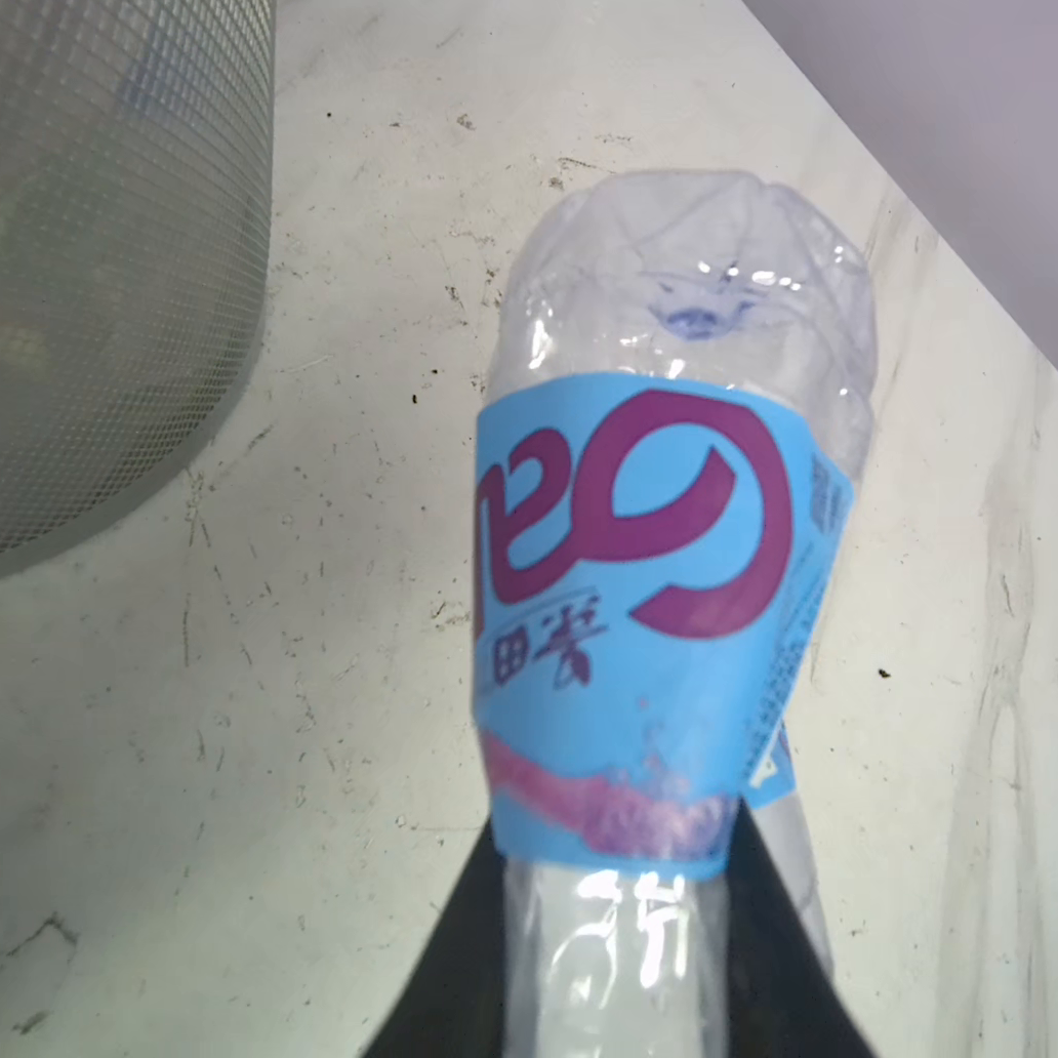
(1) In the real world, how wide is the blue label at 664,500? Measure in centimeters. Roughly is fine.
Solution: About 4cm.
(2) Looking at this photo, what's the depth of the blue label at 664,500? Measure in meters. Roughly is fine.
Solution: About 0.08m.
